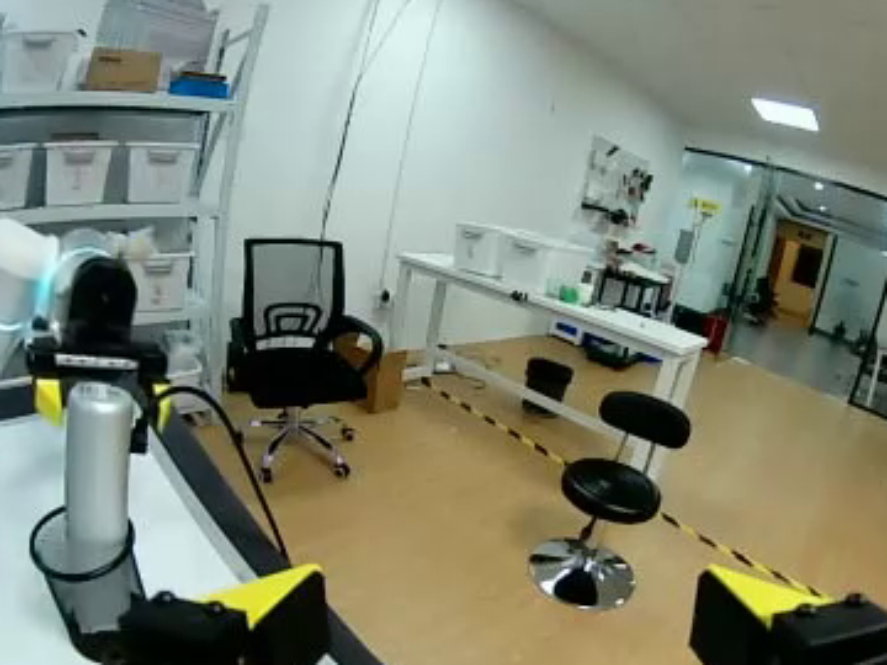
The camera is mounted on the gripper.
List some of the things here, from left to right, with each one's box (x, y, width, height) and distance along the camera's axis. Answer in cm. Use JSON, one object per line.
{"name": "cardboard box", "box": [84, 47, 79, 47], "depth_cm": 135.5}
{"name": "white storage box", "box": [126, 143, 74, 59], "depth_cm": 150.6}
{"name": "white storage box", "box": [128, 254, 64, 59], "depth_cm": 166.9}
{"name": "black office chair", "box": [232, 239, 150, 244], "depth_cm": 199.2}
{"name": "white storage box", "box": [453, 222, 50, 56], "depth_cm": 238.1}
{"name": "black trash bin", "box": [522, 357, 52, 59], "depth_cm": 284.3}
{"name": "black office chair", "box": [530, 392, 162, 219], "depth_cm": 167.3}

